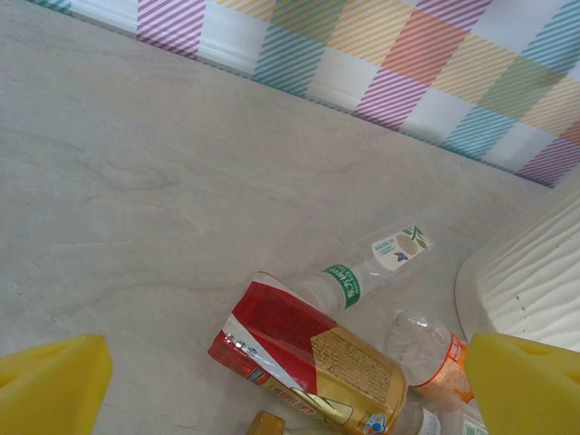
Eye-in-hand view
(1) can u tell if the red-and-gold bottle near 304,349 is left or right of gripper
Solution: The red-and-gold bottle near 304,349? right.
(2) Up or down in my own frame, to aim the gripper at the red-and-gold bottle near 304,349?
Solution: Move the gripper down.
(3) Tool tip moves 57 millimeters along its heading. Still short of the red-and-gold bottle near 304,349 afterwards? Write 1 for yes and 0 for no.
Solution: 1
